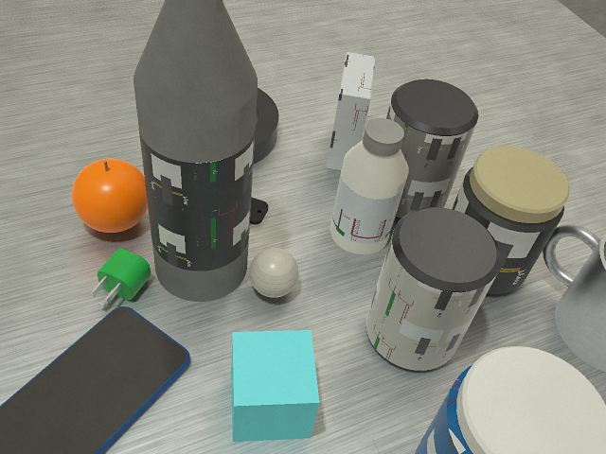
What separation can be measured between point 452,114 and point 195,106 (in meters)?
0.242

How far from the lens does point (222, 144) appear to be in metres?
0.392

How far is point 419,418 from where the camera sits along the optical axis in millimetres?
460

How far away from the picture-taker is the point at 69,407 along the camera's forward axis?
0.431 metres

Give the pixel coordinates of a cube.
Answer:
[273,385]

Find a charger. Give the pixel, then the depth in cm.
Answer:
[122,275], 48.5 cm

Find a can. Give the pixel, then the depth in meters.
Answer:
(431, 139), 0.514 meters

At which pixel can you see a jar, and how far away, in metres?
(514, 207), 0.467 metres

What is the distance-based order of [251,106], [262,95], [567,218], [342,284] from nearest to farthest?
[251,106] < [342,284] < [567,218] < [262,95]

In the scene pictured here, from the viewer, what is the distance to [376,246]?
554 mm

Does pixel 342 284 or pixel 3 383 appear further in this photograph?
pixel 342 284

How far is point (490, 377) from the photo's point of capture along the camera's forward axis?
1.156ft

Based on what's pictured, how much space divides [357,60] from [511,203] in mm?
216

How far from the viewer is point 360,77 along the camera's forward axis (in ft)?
1.902

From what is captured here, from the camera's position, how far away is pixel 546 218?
474mm

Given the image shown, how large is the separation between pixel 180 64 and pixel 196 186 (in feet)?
0.279

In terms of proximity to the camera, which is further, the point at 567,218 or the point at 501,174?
the point at 567,218

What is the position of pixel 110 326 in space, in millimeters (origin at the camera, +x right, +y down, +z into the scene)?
(-144, 74, 475)

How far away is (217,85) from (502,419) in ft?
0.791

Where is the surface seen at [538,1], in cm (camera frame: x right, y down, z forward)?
(33.3, -32.0, 90.4)

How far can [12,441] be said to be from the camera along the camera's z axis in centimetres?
41.2
